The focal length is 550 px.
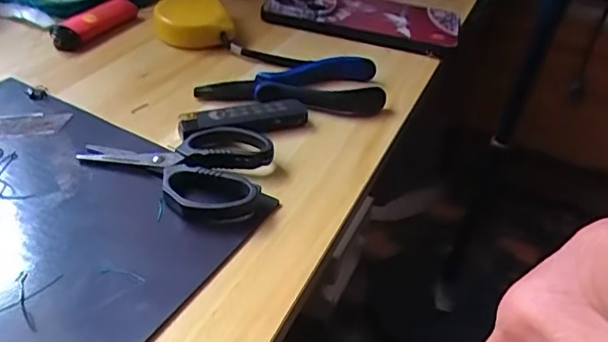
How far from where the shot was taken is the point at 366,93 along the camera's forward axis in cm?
36.5

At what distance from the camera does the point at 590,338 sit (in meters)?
0.111

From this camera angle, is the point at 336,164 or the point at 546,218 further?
the point at 546,218

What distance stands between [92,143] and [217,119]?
0.229 ft

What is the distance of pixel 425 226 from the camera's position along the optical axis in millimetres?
1524

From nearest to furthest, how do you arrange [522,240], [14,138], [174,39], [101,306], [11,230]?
1. [101,306]
2. [11,230]
3. [14,138]
4. [174,39]
5. [522,240]

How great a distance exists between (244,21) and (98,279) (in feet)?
0.996

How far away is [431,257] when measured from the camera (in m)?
1.417

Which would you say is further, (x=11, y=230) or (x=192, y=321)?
(x=11, y=230)

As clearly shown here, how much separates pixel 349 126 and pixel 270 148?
6.9 cm

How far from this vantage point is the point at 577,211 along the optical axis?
151.4 centimetres

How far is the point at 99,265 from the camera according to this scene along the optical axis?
23.7 centimetres

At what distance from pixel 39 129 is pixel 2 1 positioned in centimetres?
17.5

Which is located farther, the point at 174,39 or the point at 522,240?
the point at 522,240

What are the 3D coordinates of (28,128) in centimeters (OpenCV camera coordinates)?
(-15.4, -2.4, 30.6)

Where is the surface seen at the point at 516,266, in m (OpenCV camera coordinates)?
(0.548, 0.246, 1.406)

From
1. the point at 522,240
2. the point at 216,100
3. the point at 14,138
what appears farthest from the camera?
the point at 522,240

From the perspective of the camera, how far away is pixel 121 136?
1.007ft

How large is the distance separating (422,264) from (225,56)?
1104mm

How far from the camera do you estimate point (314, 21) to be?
44.5cm

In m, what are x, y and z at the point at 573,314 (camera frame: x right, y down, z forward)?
(0.057, 0.031, 0.116)

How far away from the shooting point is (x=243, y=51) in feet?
1.306

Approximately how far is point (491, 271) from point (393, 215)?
0.995ft
